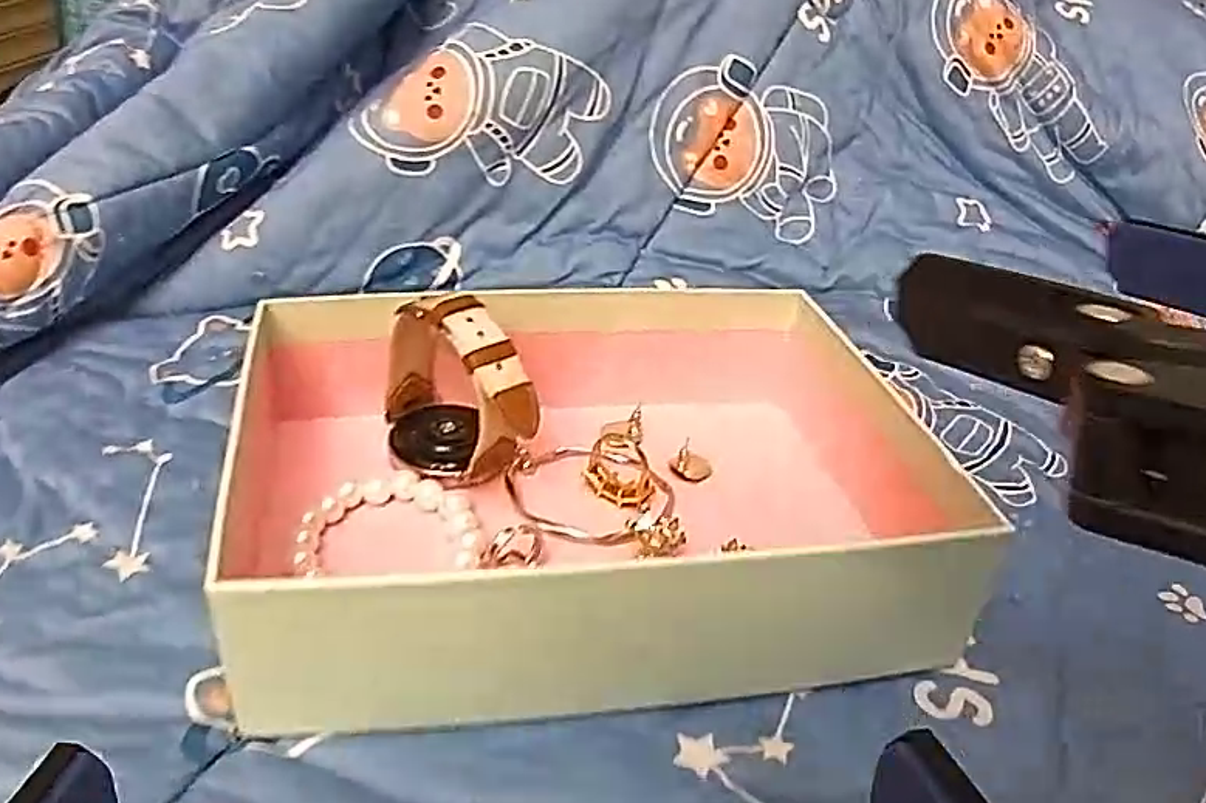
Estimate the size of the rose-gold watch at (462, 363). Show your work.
Physical size ≈ 6.1 cm
Edge pixels: (462, 294), (462, 483)
Size in the image = 483 - 294 = 189 px
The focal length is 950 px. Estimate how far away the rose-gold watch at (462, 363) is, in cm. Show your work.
Distance = focal length · physical size / size in the image = 950 · 6.1 / 189 = 30.7 cm
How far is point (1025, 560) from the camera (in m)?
0.283
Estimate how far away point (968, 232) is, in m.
0.465
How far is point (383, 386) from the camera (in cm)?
33.6
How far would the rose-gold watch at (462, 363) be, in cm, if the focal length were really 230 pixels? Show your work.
Distance = focal length · physical size / size in the image = 230 · 6.1 / 189 = 7.4 cm
